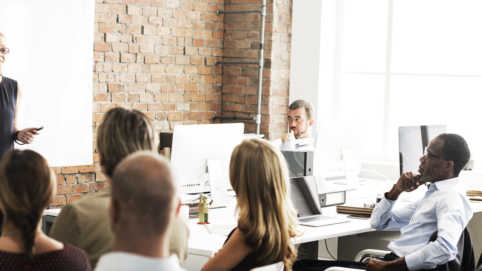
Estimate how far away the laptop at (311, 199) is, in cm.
366.2
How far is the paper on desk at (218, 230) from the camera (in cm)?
319.7
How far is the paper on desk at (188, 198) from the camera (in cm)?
397.1
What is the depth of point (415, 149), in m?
4.094
